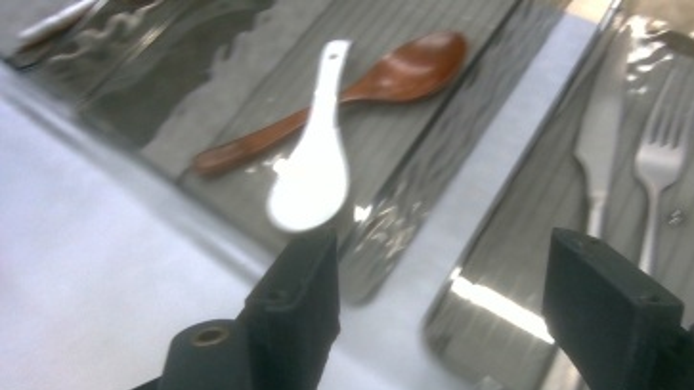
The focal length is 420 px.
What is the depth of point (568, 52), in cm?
26.3
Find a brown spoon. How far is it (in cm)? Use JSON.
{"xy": [412, 71], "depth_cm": 24.5}
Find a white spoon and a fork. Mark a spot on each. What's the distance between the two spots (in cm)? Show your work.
White spoon: pixel (310, 186), depth ≈ 23.0 cm
Fork: pixel (668, 129), depth ≈ 23.8 cm
Offset across the image ≈ 20.7 cm
Depth offset = 23.8 - 23.0 = 0.8 cm
Total distance = √(offset across the image² + depth offset²) = √(20.7² + 0.8²) = 20.7 cm
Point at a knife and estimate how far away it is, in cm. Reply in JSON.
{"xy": [595, 148], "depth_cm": 23.5}
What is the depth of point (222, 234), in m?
0.248
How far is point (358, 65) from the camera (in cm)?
27.7
